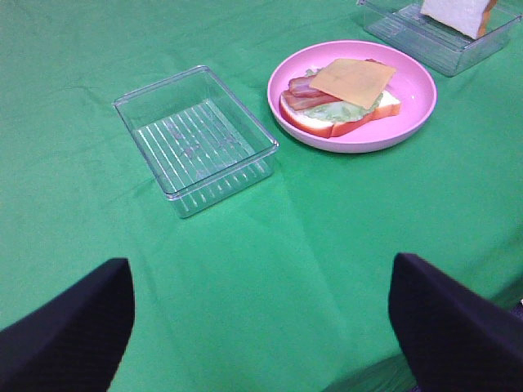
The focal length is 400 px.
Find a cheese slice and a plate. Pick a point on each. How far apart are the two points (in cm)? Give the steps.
Cheese slice: pixel (356, 82), depth: about 51.8 cm
Plate: pixel (411, 85), depth: about 53.8 cm
Difference across the image: about 7.7 cm
Depth difference = 53.8 - 51.8 = 2.0 cm
Straight-line distance = sqrt(difference across the image^2 + depth difference^2) = sqrt(7.7^2 + 2.0^2) = 8.0 cm
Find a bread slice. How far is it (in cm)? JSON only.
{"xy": [389, 106], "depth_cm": 50.4}
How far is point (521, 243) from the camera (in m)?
0.394
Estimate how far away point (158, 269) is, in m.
0.400
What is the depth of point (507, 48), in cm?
59.5
